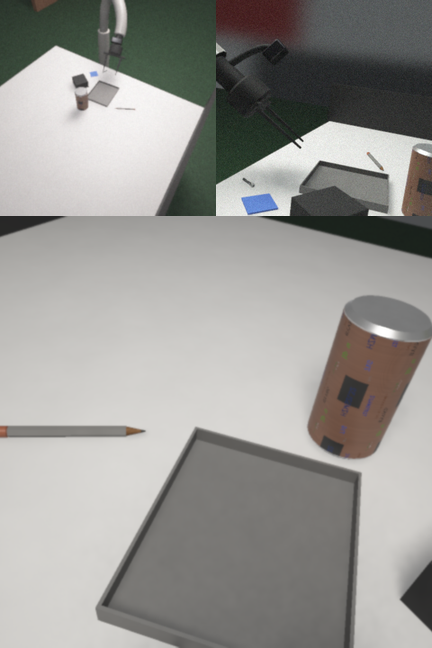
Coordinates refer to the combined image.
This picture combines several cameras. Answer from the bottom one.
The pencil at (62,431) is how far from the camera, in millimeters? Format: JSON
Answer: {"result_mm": 331}
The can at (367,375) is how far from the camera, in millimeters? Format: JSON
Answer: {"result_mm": 288}
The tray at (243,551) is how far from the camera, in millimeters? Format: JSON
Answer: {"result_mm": 268}
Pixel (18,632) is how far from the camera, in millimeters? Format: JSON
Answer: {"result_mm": 225}
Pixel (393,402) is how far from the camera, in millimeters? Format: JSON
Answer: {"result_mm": 306}
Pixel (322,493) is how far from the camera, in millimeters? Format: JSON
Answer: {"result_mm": 312}
